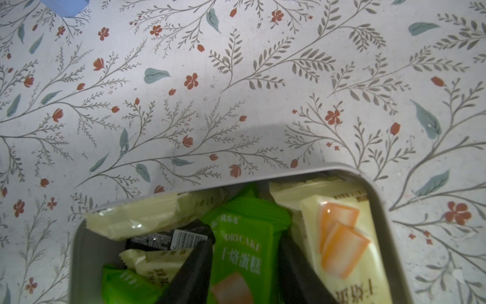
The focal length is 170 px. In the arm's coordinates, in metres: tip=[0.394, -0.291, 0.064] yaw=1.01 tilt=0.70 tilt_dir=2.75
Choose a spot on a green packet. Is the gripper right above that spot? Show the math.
Green packet: at (243, 266)
Going straight down, the gripper lands at: (242, 248)
Gap right in the image ~ 0.002 m
Gap up in the image ~ -0.005 m
Image right, in the arm's axes = (cos(yaw), sin(yaw)) = (cos(1.01), sin(1.01)) = (0.532, 0.847)
Image up, in the arm's axes = (-sin(yaw), cos(yaw)) = (-0.847, 0.532)
Move = gap right * image right + gap up * image up = 0.002 * (0.532, 0.847) + (-0.005) * (-0.847, 0.532) = (0.005, -0.001) m
Goal = tip + move = (0.394, -0.291) + (0.005, -0.001) = (0.399, -0.292) m
Distance to move = sqrt(0.005**2 + (-0.001)**2) = 0.005 m
Lined up (within 0.02 m)? 0.005 < 0.02, so yes
